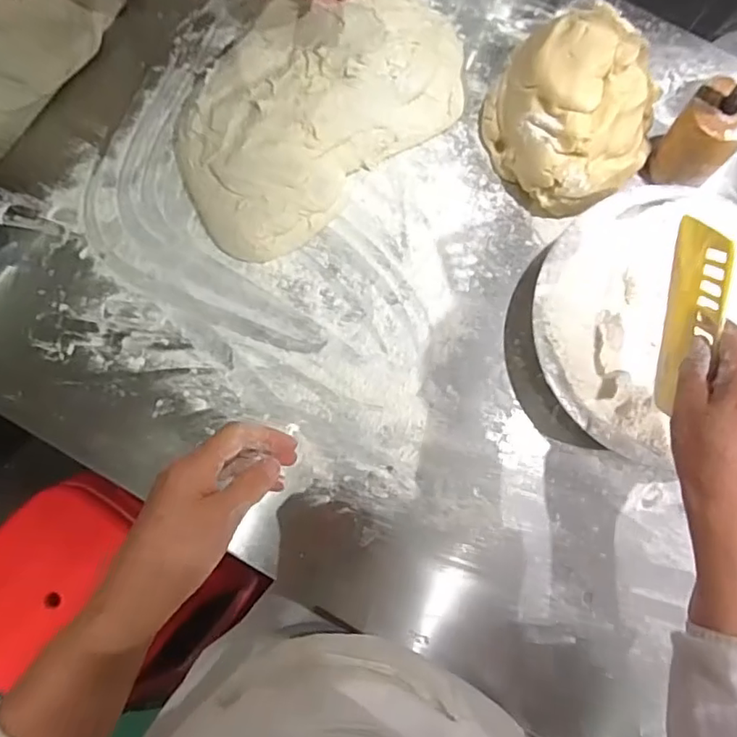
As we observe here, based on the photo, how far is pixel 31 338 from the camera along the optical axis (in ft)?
2.224

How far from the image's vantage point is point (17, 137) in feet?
2.438

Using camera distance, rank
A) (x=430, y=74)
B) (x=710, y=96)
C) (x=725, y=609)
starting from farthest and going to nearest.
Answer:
(x=430, y=74), (x=710, y=96), (x=725, y=609)

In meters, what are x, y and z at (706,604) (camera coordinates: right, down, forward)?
(0.214, 0.149, 0.336)

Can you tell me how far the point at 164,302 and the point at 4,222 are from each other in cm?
20.8

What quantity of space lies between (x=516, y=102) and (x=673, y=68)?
0.247 meters

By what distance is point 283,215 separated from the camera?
63.5 centimetres

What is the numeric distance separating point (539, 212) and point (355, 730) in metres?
0.540

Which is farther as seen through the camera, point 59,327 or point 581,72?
point 59,327

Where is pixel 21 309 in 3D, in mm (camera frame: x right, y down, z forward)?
(-374, -65, 683)

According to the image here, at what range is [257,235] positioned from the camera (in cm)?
63.9

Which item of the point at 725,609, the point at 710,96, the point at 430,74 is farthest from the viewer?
the point at 430,74

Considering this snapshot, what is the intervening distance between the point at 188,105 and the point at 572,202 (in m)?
0.458

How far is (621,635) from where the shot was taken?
1.827 feet

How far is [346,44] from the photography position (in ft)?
2.087

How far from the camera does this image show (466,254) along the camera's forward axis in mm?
644

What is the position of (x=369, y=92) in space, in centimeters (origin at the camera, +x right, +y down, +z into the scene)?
(0.5, -30.4, 63.4)

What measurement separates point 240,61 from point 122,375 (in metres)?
0.375

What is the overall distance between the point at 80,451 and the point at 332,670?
1.322ft

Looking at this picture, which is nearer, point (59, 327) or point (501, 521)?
point (501, 521)

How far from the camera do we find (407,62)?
2.097 feet

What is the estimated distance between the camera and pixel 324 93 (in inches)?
24.94

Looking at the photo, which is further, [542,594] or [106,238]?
[106,238]
